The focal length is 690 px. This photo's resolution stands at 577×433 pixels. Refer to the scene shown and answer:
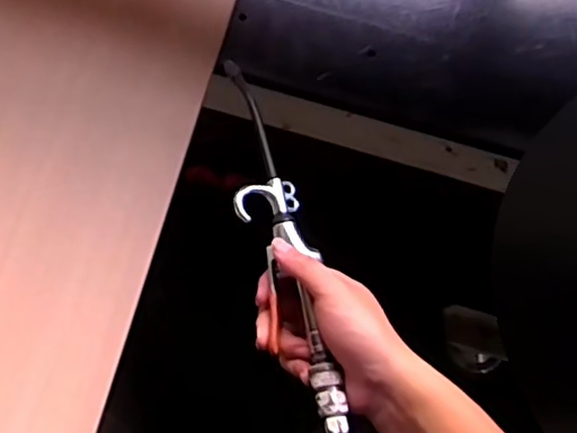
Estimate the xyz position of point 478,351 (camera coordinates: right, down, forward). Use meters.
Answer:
(0.397, 0.285, 1.549)

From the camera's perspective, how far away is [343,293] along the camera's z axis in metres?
0.491

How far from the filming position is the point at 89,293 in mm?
602

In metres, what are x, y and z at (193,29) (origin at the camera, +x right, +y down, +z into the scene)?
(-0.100, -0.195, 0.707)

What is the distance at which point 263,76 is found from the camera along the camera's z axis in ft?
2.386

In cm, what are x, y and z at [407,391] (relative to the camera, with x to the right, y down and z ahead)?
(7.7, 11.6, 47.7)

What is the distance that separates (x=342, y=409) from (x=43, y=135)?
0.377 m

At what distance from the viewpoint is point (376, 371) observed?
1.579 feet

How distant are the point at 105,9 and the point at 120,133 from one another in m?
0.141

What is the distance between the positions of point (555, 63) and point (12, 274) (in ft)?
1.994

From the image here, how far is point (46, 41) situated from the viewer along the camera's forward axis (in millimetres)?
670

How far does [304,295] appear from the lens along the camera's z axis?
20.53 inches

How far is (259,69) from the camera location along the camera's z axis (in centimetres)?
73.0

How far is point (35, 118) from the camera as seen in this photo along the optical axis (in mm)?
645

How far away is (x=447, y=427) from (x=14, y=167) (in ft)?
1.436

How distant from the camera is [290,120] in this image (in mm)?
848
